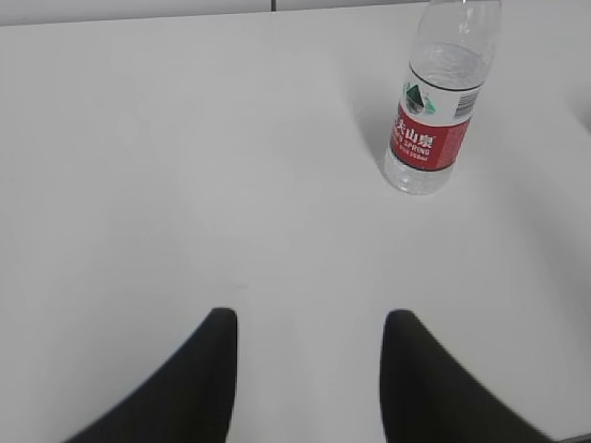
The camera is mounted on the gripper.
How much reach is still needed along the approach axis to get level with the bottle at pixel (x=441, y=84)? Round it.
Approximately 30 centimeters.
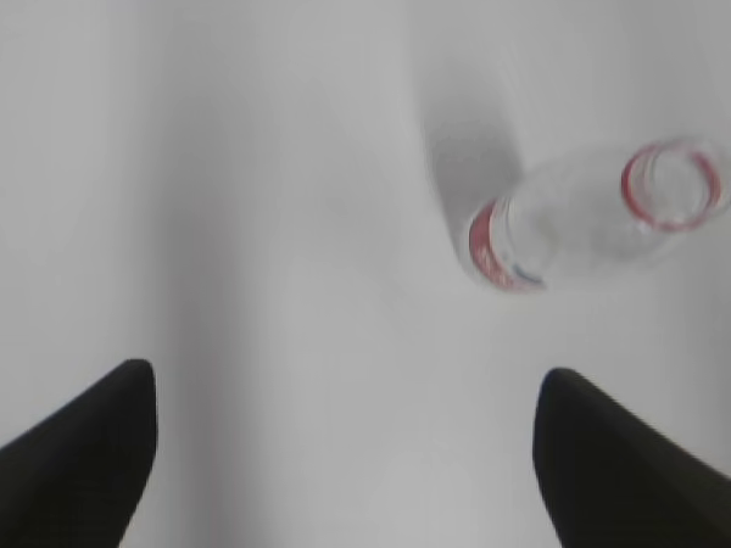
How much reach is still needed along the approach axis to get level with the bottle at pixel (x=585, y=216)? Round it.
Approximately 14 centimeters.
